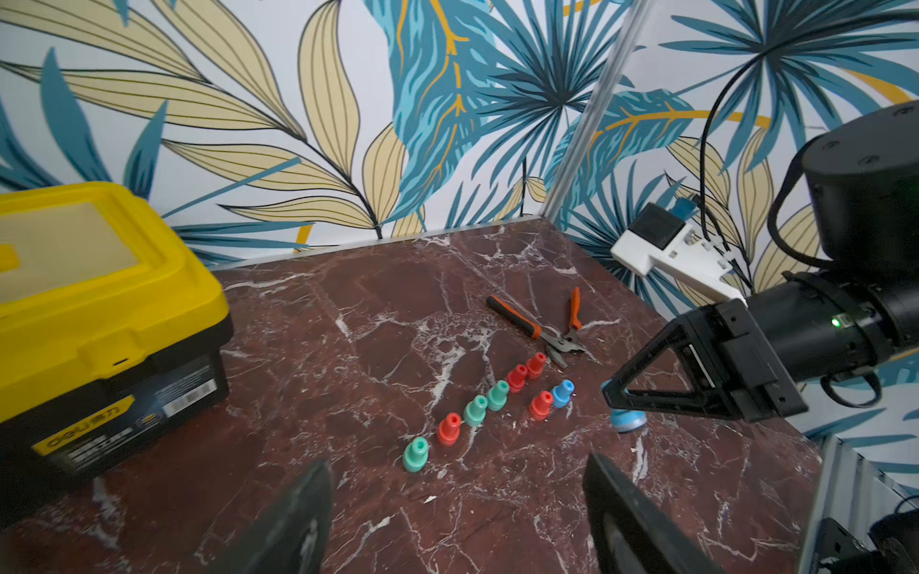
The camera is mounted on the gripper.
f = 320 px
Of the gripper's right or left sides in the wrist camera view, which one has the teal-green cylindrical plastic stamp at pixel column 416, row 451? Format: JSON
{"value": "left"}
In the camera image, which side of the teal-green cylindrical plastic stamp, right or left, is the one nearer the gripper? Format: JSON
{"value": "right"}
